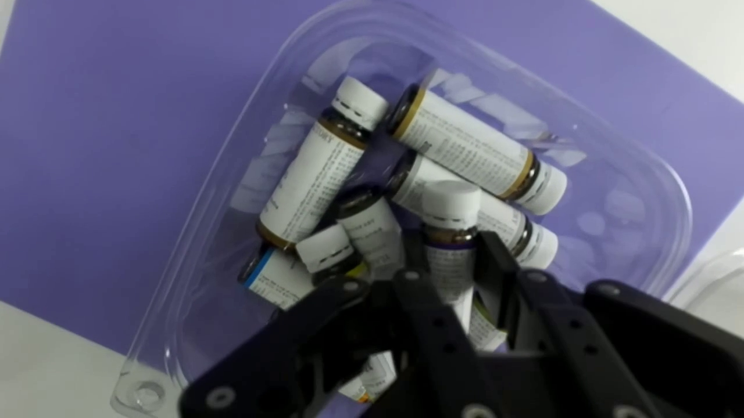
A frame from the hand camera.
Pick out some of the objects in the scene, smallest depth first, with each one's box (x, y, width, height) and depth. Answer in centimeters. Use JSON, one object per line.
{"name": "clear plastic container", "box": [112, 1, 579, 417], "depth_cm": 20.4}
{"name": "clear plastic lid", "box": [668, 248, 76, 90], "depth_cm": 21.8}

